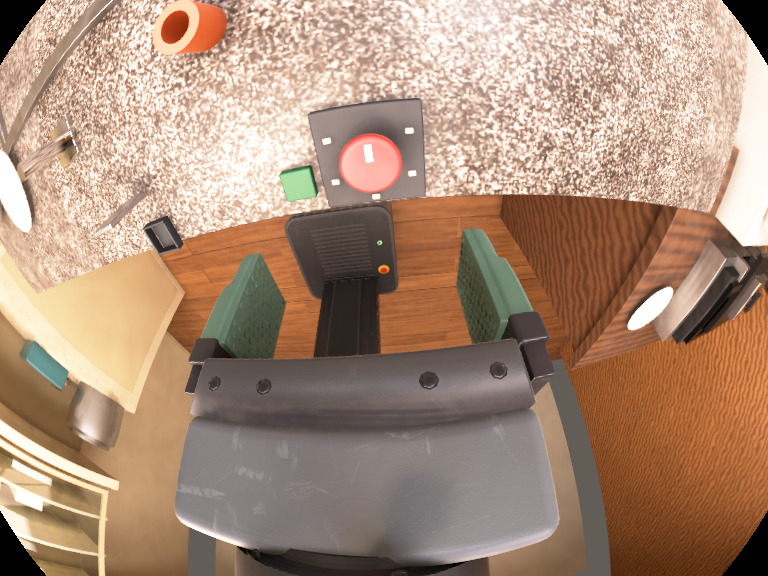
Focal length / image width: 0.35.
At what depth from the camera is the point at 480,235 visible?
0.109 metres

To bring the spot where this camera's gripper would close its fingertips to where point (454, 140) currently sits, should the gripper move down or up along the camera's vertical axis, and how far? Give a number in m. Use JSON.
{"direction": "up", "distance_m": 0.141}

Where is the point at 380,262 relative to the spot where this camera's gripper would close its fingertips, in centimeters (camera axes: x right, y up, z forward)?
(-0.5, 10.6, 107.4)

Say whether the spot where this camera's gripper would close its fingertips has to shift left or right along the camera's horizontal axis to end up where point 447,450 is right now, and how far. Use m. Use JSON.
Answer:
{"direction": "right", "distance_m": 0.024}

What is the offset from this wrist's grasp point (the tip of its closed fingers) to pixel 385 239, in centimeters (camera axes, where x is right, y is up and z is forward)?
(1.7, 19.5, 98.3)

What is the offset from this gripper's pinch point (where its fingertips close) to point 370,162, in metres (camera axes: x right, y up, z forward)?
(-0.001, 0.100, 0.084)

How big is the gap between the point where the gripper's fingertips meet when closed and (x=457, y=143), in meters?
0.196

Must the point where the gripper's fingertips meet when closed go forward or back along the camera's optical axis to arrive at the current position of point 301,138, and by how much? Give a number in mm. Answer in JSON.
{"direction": "forward", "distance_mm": 100}

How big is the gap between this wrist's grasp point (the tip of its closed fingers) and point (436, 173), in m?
0.188

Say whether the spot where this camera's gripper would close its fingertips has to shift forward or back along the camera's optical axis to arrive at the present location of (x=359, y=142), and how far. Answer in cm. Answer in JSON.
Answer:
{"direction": "forward", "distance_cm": 7.0}

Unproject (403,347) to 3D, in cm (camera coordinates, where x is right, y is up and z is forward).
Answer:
(16.5, -50.3, 222.0)

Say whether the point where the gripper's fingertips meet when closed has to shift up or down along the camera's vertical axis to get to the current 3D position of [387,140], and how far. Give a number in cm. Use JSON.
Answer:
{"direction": "up", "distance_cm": 11.5}

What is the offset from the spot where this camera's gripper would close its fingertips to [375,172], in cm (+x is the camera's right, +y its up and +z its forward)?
(0.3, 9.3, 9.1)

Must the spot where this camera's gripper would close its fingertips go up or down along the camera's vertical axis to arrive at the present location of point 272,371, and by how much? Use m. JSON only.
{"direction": "down", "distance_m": 0.032}

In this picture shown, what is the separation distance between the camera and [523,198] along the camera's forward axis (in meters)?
1.010

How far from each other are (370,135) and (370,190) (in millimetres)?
52

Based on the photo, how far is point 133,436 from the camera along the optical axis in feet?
4.227

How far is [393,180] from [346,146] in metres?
0.053

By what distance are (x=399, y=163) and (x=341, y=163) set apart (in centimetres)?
5.1

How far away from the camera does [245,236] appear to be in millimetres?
1350
